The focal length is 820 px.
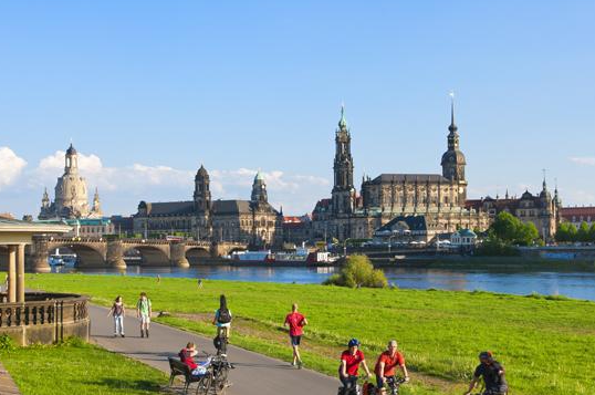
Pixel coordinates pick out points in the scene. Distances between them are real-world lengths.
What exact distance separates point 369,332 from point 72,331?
49.1 feet

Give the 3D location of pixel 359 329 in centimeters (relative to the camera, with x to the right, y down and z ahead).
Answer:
(284, 599, 3737)

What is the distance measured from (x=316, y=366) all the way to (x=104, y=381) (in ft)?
22.7

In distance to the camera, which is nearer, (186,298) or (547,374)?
(547,374)

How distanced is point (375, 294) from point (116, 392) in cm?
4866

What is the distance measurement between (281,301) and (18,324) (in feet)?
108

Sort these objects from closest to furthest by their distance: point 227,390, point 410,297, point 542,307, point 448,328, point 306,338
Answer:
point 227,390, point 306,338, point 448,328, point 542,307, point 410,297

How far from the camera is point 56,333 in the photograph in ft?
79.8

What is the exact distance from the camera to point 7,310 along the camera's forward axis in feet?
74.5

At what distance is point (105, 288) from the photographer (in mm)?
66502

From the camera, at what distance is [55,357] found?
21.3 metres

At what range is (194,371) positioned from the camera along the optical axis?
17706 millimetres

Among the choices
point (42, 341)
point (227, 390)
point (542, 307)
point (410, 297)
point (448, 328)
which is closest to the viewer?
point (227, 390)

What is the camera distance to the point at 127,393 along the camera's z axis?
688 inches

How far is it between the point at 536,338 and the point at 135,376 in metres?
20.7

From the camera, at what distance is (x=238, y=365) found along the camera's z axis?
23.1m

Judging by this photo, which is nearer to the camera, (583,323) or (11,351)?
(11,351)

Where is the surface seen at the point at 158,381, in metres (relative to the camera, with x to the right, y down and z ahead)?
(-3.31, 4.38, 19.57)

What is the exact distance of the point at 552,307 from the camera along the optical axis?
53.5 m

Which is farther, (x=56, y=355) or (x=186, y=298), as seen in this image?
(x=186, y=298)

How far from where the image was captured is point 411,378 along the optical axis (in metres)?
23.4

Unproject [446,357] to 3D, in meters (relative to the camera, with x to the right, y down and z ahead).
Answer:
(4.99, 5.38, 27.59)

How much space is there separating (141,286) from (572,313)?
36.6 m
